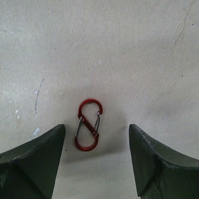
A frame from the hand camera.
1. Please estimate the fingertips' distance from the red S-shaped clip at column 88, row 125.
approx. 0.010 meters
